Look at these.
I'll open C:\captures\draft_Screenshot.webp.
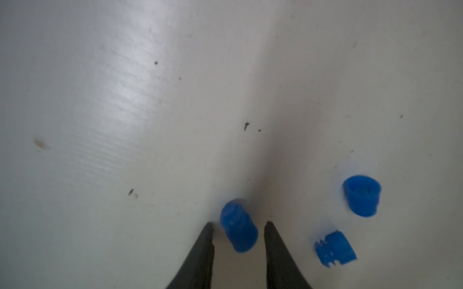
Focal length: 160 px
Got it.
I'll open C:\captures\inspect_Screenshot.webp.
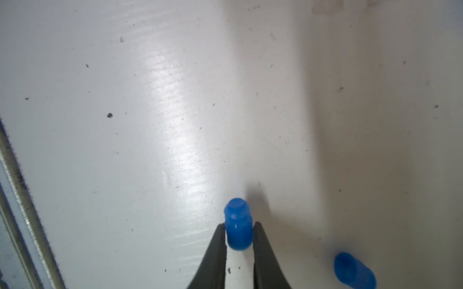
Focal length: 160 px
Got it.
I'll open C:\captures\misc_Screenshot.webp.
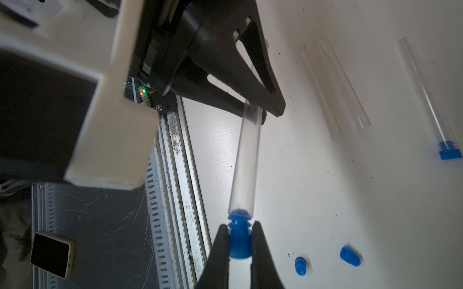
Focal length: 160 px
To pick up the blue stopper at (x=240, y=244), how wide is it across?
In reality, the blue stopper at (x=240, y=244) is 0.5 inches wide.
